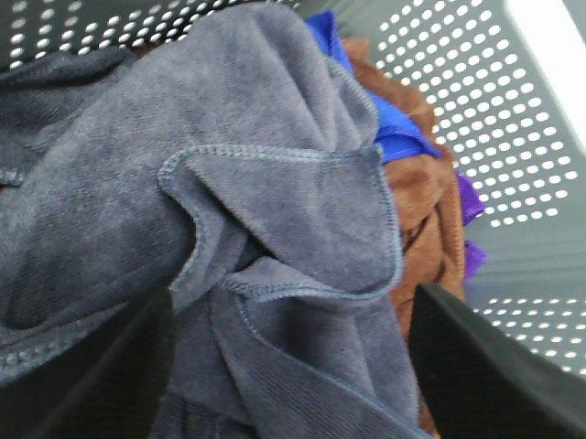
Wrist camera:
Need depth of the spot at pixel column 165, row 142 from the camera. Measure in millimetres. 173 mm
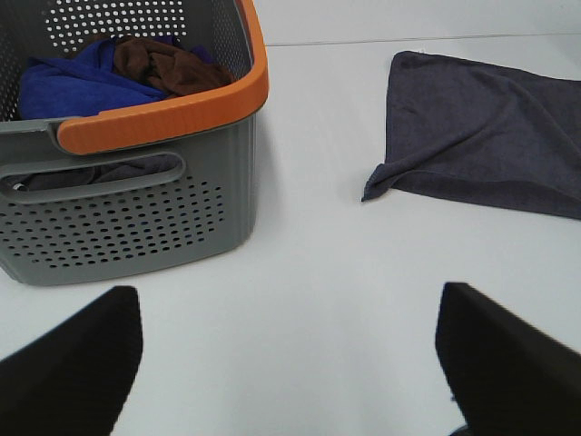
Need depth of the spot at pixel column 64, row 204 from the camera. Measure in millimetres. 318 mm
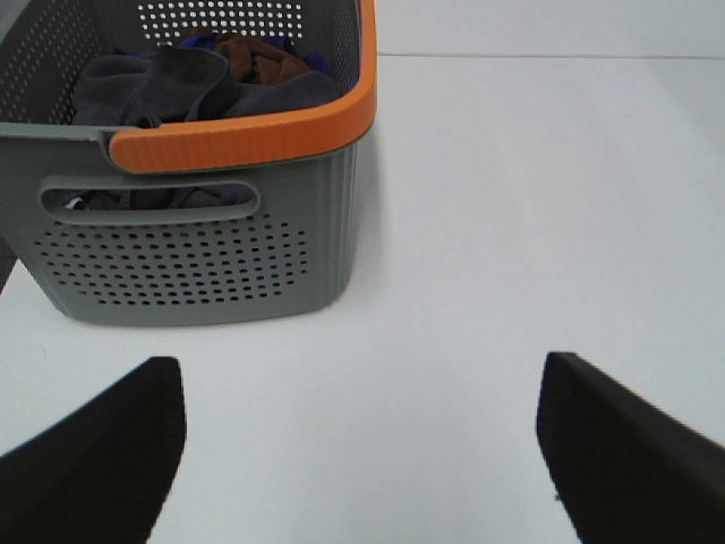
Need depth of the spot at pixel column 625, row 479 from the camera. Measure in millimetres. 88 mm
